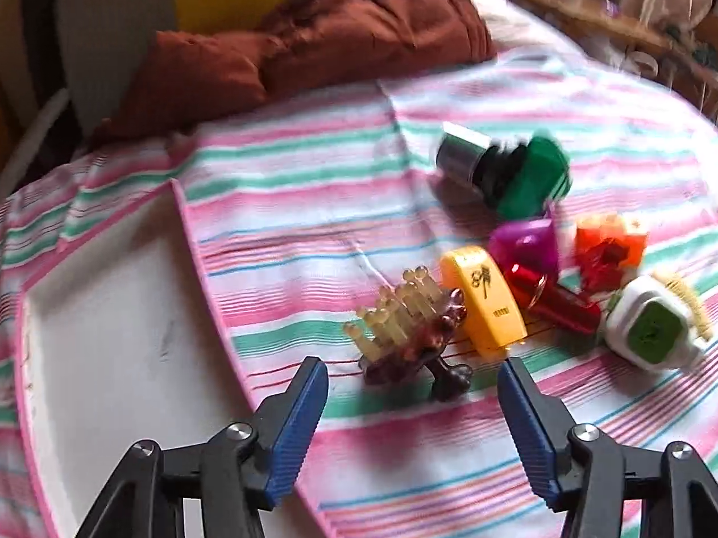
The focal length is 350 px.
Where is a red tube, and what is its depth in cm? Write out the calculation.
Location: (538, 293)
Edges: (541, 317), (558, 283)
Size in pixels = √((558 - 541)² + (317 - 283)²) = 38 px
Physical size ≈ 2.3 cm
Distance = focal length × physical size / size in pixels = 350 × 2.3 / 38 = 21.2 cm
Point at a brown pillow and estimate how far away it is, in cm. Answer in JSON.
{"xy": [190, 78], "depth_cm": 25.0}
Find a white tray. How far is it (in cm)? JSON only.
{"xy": [124, 355], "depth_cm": 16.6}
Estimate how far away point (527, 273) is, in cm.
20.6
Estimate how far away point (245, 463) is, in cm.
6.5
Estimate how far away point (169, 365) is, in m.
0.168
